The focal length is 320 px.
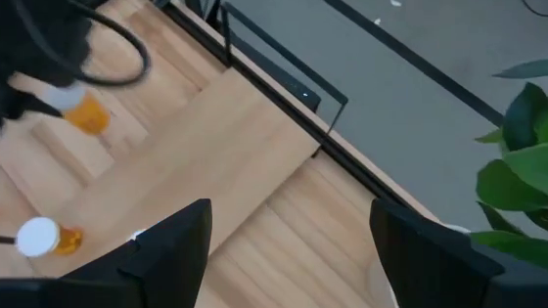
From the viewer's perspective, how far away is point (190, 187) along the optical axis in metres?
0.458

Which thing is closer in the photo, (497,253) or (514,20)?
(497,253)

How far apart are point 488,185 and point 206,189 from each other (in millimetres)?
353

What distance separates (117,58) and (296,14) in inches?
51.80

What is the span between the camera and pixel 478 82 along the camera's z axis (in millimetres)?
1610

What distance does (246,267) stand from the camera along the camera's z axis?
1.528 feet

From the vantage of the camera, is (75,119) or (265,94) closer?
(75,119)

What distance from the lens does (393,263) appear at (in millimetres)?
92

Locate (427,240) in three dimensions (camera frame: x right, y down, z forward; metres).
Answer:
(0.036, 0.021, 0.077)

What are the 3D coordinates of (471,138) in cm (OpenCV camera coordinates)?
(92.2, -7.3, 150.9)

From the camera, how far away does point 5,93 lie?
26.8 cm

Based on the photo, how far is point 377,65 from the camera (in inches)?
63.48

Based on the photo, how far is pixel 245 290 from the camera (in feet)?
1.492

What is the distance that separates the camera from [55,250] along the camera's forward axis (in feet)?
1.293

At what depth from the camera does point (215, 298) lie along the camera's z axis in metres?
0.449

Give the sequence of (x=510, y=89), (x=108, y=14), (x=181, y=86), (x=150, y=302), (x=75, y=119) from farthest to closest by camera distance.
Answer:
(x=510, y=89) → (x=108, y=14) → (x=181, y=86) → (x=75, y=119) → (x=150, y=302)

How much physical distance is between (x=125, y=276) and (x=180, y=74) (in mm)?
557

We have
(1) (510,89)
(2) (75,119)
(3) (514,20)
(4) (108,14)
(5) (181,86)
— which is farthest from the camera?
(3) (514,20)

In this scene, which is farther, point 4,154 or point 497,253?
point 4,154

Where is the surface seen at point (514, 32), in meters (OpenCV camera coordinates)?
(1.277, -0.646, 1.722)

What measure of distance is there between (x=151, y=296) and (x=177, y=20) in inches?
24.79

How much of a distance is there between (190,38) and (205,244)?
1.886 feet

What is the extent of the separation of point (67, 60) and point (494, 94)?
1851 mm
